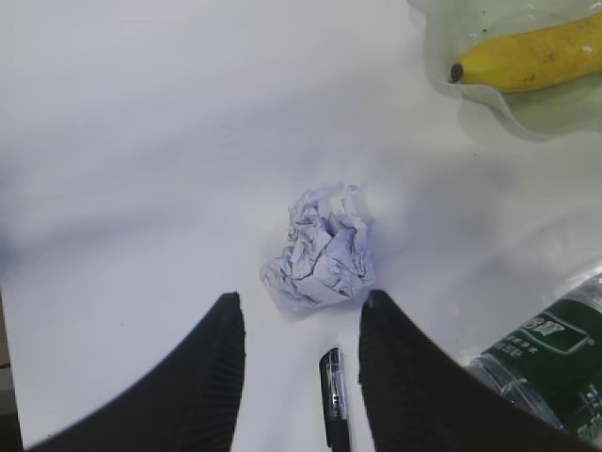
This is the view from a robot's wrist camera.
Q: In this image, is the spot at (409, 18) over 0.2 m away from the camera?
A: yes
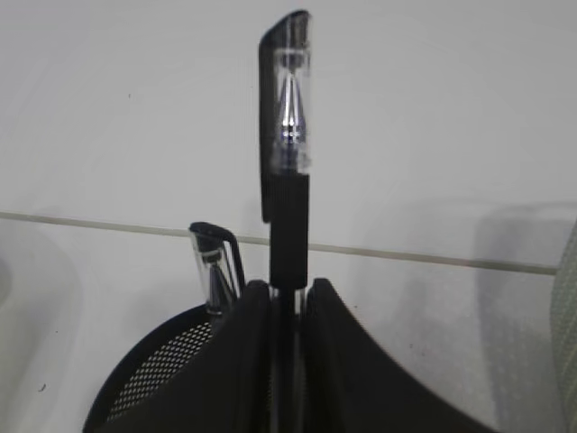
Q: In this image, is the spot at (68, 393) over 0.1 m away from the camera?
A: yes
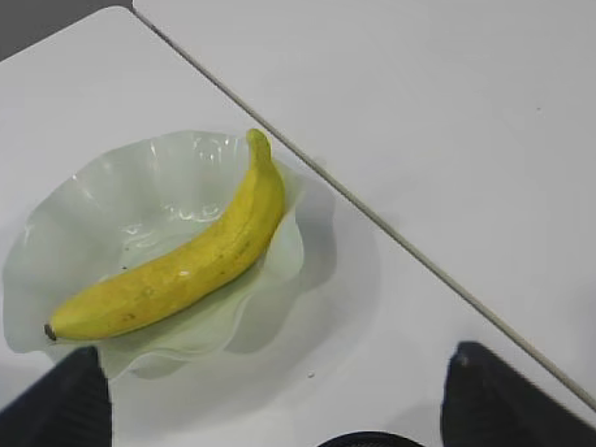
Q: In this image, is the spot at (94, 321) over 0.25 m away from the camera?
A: yes
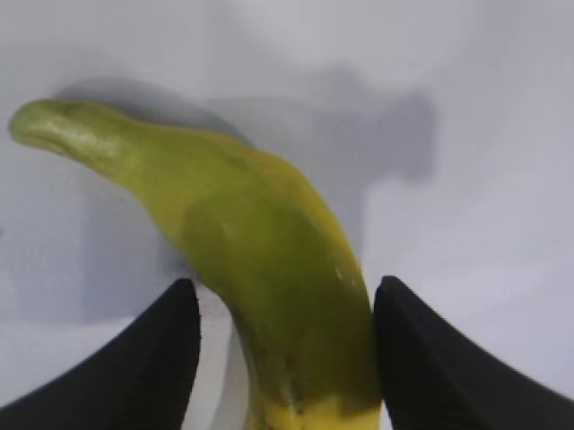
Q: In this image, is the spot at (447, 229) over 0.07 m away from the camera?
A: yes
